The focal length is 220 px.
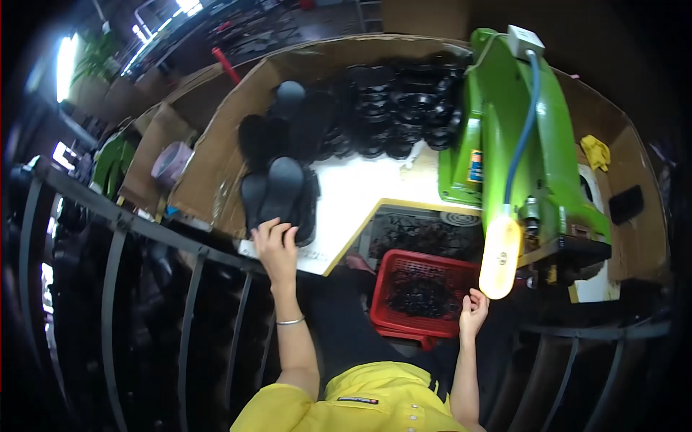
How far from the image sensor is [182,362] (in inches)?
15.54

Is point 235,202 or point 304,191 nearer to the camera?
point 304,191

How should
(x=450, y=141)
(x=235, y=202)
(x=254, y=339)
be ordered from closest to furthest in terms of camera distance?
1. (x=450, y=141)
2. (x=235, y=202)
3. (x=254, y=339)

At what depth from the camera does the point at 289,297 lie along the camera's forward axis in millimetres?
387

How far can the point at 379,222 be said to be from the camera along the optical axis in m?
1.34

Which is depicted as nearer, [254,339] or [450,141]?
[450,141]

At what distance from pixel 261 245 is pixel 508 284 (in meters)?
0.39

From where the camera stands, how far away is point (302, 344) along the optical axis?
382 mm

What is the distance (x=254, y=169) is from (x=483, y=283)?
558mm

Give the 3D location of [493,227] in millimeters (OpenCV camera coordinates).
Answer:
(138, 5, 176)

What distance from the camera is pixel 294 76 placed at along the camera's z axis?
61.1cm

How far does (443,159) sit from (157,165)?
1.13 m

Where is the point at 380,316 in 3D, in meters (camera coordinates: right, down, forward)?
(0.164, 0.471, 1.027)

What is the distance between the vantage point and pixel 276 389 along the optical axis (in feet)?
0.79

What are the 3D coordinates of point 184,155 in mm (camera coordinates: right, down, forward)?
(-641, -263, 673)

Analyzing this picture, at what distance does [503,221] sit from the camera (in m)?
0.17

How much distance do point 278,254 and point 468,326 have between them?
16.98 inches

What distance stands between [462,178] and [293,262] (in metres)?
0.40

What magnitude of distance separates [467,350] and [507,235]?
1.214 ft

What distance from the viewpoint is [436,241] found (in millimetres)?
1233

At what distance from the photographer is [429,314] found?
105.1 centimetres

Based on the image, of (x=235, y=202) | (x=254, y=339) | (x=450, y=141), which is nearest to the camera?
(x=450, y=141)
